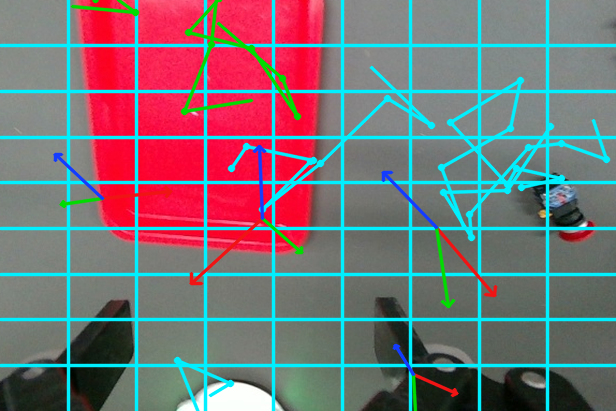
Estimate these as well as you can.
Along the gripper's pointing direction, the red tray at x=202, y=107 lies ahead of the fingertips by 14 in.
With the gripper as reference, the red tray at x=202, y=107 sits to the left.
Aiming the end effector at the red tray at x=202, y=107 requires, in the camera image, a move up.
